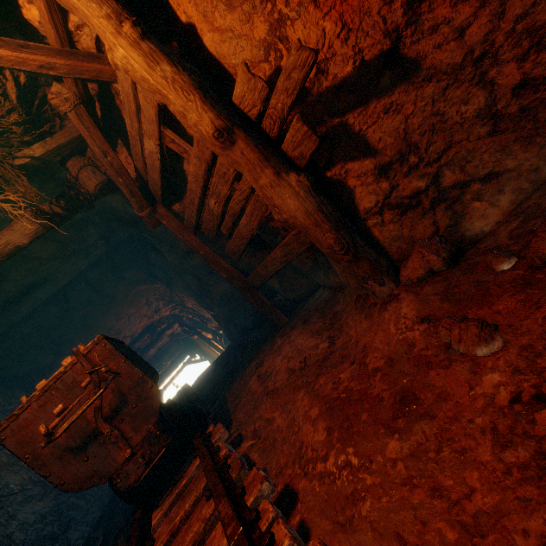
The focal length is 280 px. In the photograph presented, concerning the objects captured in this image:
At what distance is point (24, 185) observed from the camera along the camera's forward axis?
10.4ft

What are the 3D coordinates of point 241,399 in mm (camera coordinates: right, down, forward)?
(-404, 1618, 3543)

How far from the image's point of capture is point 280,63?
1.91m

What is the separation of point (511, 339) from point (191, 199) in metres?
3.47

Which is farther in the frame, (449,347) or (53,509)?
(53,509)

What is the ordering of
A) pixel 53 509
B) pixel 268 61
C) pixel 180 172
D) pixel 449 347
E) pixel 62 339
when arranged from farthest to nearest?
pixel 62 339 > pixel 53 509 > pixel 180 172 > pixel 268 61 > pixel 449 347

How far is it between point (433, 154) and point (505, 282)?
100cm

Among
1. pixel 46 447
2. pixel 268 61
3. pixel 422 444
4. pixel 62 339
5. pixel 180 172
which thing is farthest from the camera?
pixel 62 339

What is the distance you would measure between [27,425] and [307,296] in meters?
4.07

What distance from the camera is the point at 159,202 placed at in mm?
4414

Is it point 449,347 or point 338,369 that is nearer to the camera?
point 449,347

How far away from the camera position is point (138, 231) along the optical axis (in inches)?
280

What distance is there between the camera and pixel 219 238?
4931 mm

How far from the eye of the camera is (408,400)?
1.45 metres

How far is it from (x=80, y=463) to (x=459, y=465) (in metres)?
2.74

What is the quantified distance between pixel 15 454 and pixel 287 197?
2907 mm

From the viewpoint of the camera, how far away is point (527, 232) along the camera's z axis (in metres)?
1.62

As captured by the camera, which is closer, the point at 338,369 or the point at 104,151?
the point at 338,369

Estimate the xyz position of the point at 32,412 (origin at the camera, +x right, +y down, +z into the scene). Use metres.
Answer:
(-1.97, 1.14, 2.27)

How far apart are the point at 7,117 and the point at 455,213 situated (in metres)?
4.72

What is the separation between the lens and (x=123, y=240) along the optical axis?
8800 millimetres

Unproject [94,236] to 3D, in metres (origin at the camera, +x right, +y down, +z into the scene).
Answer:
(-4.40, -0.91, 6.81)

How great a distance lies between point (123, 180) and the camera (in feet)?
12.5
